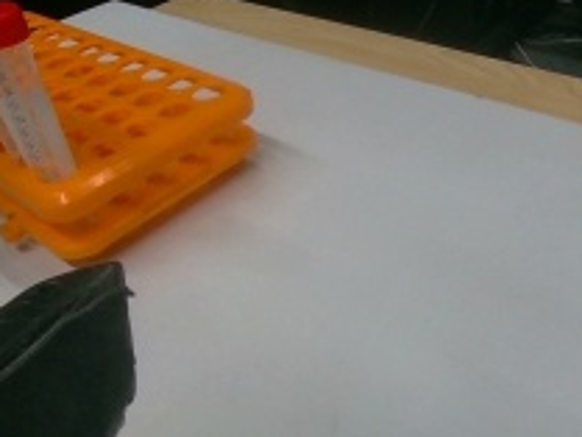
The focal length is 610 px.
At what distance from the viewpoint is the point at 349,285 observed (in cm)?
27.1

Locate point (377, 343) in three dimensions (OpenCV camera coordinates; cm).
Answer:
(3.6, 5.1, 24.2)

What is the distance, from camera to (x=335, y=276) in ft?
0.909

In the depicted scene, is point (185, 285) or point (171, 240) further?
point (171, 240)

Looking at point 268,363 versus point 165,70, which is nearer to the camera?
point 268,363

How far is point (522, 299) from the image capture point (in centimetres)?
24.9

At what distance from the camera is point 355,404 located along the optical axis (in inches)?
8.71

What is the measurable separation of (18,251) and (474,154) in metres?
0.249

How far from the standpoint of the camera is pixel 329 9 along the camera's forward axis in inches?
62.77

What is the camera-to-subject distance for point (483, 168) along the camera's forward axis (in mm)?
327

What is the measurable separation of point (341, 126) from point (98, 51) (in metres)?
0.157

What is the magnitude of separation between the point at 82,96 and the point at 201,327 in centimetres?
16.1

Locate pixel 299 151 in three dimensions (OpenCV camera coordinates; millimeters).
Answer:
(6, -39, 365)

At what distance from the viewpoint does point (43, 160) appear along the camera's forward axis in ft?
0.898

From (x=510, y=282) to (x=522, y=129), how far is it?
0.434 ft

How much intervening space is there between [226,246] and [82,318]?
230 millimetres

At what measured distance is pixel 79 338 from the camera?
0.074 m

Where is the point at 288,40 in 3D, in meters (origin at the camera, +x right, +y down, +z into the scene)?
(0.000, -0.157, 0.548)

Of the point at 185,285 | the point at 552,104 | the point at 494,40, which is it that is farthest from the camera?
the point at 494,40

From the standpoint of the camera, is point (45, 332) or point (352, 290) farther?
point (352, 290)

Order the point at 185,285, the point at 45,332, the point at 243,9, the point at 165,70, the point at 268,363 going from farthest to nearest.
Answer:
1. the point at 243,9
2. the point at 165,70
3. the point at 185,285
4. the point at 268,363
5. the point at 45,332

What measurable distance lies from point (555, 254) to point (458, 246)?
1.76 inches

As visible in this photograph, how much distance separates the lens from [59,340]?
2.78 inches
